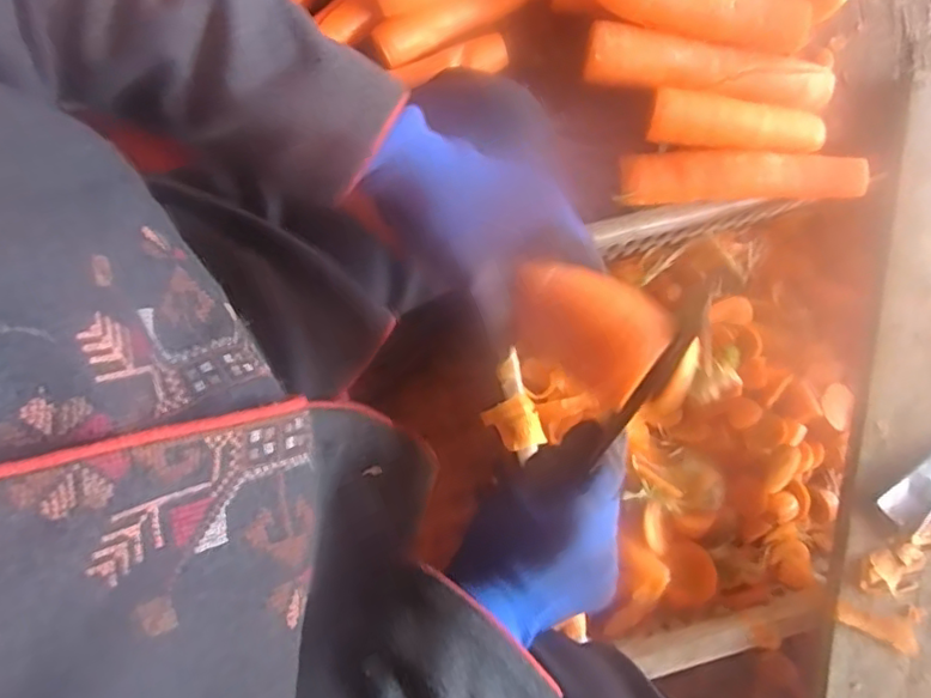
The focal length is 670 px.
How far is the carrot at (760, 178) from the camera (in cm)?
57.1
